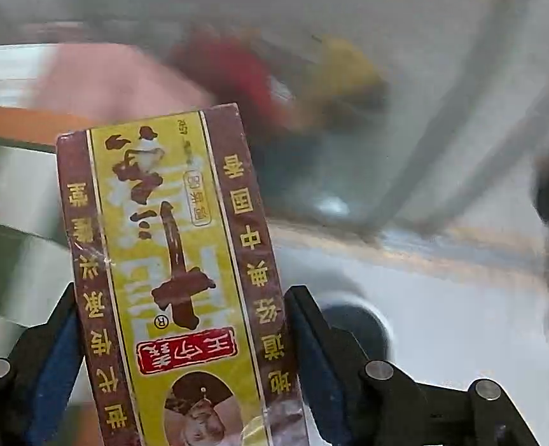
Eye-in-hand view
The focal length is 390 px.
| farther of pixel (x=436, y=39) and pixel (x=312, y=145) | pixel (x=312, y=145) |
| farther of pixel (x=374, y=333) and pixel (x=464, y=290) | pixel (x=464, y=290) |
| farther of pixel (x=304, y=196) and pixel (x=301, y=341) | pixel (x=304, y=196) |
